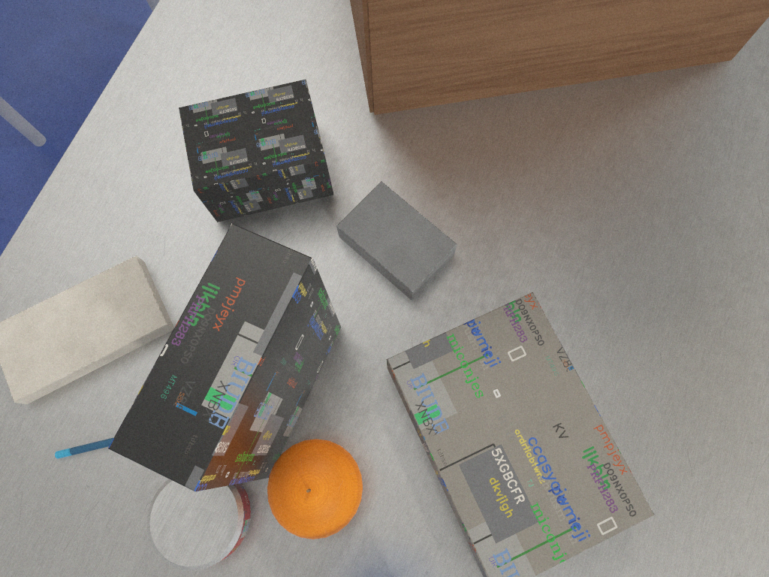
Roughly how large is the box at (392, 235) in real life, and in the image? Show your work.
Real size ≈ 10.5 cm
Endpoints: (357, 205), (436, 274)
Size in the image = sqrt((436 - 357)^2 + (274 - 205)^2) = 105 px
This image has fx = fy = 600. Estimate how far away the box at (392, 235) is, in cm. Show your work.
Depth = focal length * real size / size in the image = 600 * 10.5 / 105 = 60.0 cm
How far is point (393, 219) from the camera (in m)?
0.595
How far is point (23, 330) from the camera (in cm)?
58.0
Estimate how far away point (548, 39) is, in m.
0.585
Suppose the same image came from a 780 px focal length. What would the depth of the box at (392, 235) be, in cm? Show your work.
Depth = focal length * real size / size in the image = 780 * 10.5 / 105 = 78.0 cm
